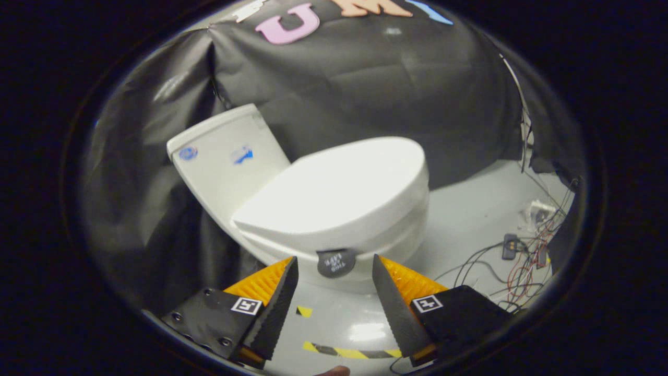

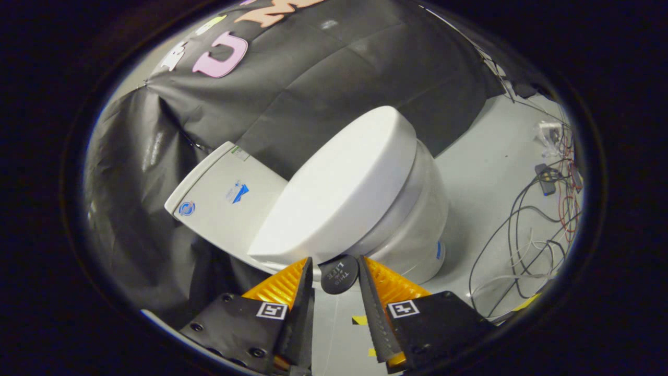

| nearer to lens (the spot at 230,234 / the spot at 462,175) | The spot at 230,234. |
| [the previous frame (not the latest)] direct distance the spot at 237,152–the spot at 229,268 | 0.501 metres. |
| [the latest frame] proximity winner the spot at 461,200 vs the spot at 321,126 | The spot at 461,200. |
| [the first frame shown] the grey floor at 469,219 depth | 0.567 metres. |
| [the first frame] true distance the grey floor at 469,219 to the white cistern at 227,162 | 0.918 metres. |
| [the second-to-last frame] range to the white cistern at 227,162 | 0.397 metres. |
